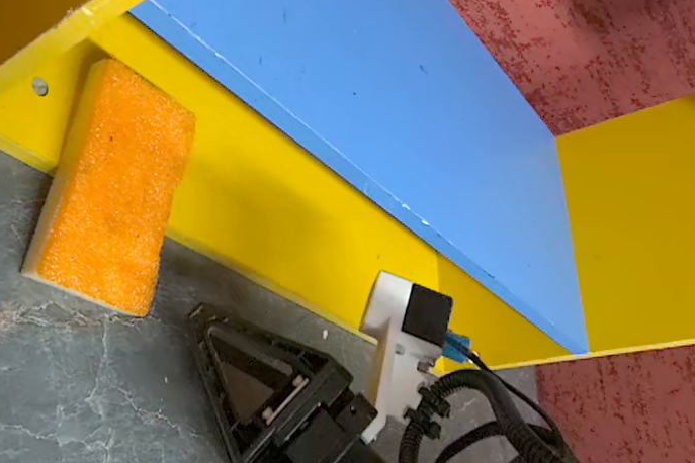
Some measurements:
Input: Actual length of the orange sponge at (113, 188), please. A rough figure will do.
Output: End to end, the orange sponge at (113, 188) spans about 12 centimetres.
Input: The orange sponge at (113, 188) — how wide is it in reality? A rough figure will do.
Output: The orange sponge at (113, 188) is approximately 7 centimetres in width.
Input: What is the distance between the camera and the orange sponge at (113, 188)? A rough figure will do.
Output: The distance from the camera to the orange sponge at (113, 188) is 37 centimetres.
